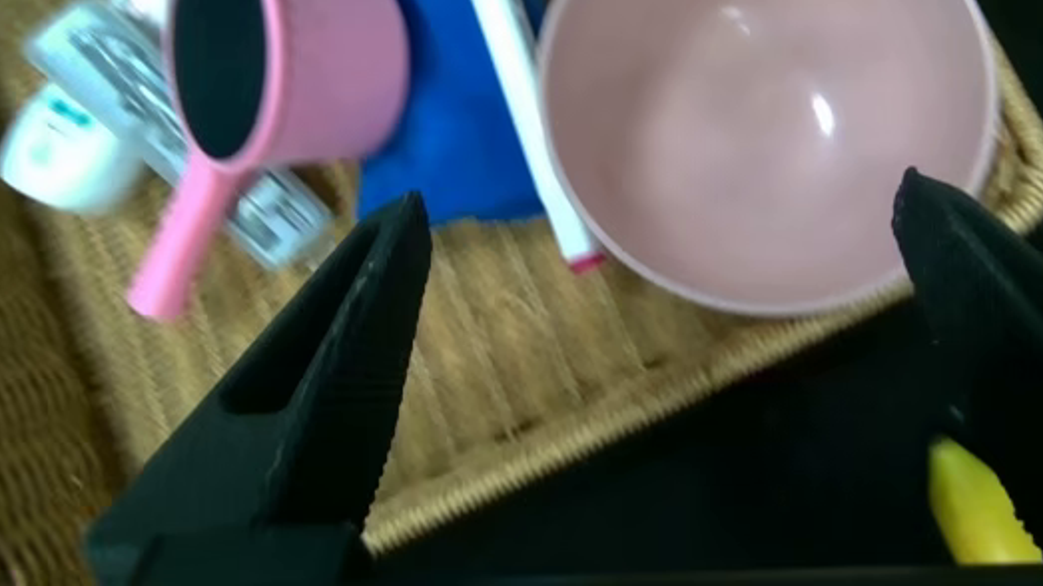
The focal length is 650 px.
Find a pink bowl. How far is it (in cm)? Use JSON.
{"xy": [766, 58], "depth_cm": 26.3}
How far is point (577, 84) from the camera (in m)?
0.228
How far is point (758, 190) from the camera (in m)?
0.263
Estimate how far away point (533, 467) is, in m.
0.214
